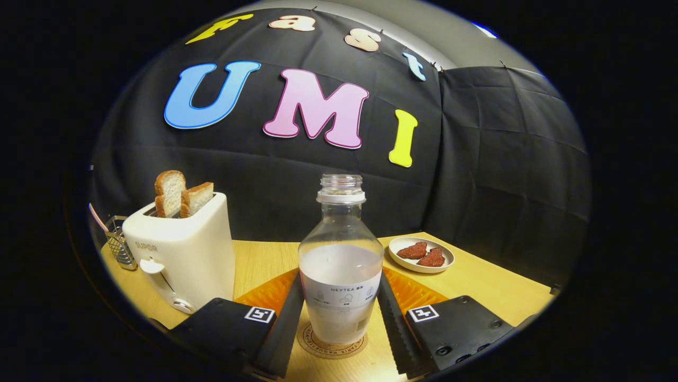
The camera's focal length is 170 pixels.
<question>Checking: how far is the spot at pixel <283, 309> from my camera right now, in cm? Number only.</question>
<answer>8</answer>
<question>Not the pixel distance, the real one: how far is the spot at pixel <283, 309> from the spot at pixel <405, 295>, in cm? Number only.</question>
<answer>8</answer>
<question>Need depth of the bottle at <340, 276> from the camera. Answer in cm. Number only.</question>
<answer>10</answer>
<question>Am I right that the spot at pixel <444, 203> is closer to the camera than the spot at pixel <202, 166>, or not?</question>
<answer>No.</answer>
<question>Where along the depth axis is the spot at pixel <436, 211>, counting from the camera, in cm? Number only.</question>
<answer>93</answer>
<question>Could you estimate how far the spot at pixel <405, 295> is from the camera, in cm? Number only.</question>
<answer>9</answer>
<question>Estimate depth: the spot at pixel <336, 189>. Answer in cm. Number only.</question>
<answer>11</answer>
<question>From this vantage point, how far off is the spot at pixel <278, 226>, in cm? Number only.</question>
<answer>49</answer>
